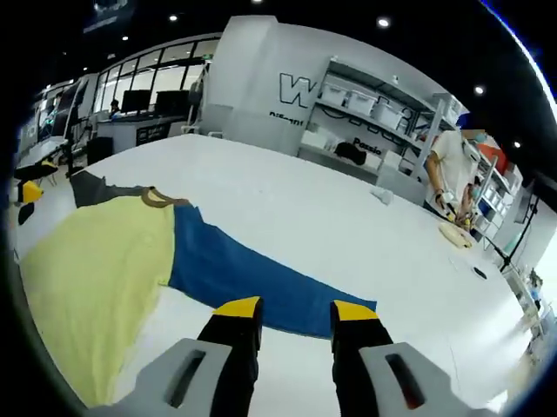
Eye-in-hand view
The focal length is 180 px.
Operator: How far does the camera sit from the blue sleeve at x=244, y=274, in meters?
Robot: 0.260 meters
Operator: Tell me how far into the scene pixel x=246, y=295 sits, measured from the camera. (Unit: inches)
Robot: 9.0 inches
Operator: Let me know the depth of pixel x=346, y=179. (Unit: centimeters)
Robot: 90.6 centimeters
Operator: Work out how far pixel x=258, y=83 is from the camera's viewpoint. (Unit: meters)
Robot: 2.092 meters
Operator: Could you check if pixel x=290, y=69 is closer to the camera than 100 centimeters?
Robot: nope
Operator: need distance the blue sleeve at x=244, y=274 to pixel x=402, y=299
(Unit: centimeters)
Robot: 29.9 centimeters
